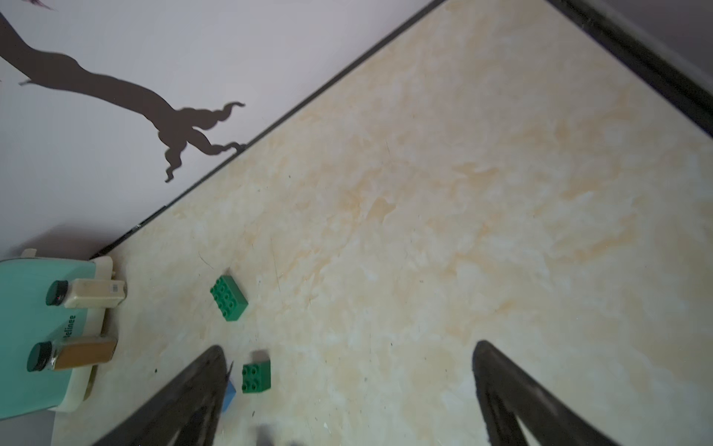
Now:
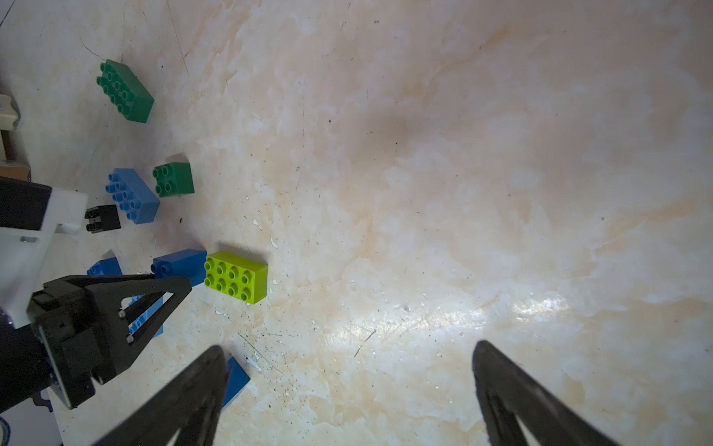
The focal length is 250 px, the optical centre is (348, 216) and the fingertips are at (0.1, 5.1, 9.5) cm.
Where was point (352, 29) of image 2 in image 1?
[404, 283]
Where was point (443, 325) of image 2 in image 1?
out of view
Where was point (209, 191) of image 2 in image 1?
[284, 388]
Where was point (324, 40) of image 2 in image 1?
[384, 286]
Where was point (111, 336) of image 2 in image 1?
out of view
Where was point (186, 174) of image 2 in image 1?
[267, 371]
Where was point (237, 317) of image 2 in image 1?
out of view
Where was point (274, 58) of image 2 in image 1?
[348, 291]
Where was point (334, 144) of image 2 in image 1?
[396, 363]
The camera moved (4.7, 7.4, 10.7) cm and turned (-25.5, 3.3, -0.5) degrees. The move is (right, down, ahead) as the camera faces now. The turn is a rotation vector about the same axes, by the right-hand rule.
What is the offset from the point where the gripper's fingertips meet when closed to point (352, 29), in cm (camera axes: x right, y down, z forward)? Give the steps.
Same point in image 1: (404, 283)
Lens distortion: small, but non-square pixels can throw off triangulation
Depth by eye ≈ 19.4 cm
Right of the camera ≈ 0.3 cm
Down from the camera ≈ -13.5 cm
From the fingertips = (right, down, depth) - fingertips = (0.3, -13.5, 19.4) - (0.1, 5.1, 9.5) = (0.2, -18.6, 9.9) cm
Between the fingers? no
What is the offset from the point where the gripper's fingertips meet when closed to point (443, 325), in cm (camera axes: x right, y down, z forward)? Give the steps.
Same point in image 1: out of view, so can't triangulate
Depth by eye ≈ 19.2 cm
Right of the camera ≈ 7.3 cm
Down from the camera ≈ 7.8 cm
From the fingertips = (right, down, depth) - fingertips = (7.3, 7.8, 19.2) - (0.1, 5.1, 9.5) = (7.2, 2.7, 9.7) cm
Between the fingers? no
